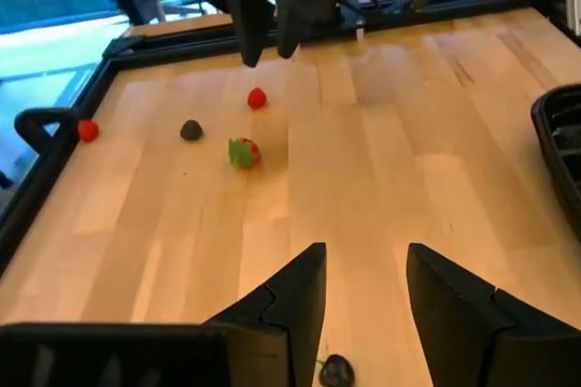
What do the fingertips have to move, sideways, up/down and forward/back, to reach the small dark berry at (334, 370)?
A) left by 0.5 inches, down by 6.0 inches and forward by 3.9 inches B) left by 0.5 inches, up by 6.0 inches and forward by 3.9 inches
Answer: A
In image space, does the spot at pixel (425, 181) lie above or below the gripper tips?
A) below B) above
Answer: B
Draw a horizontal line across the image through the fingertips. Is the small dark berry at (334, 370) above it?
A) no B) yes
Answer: A
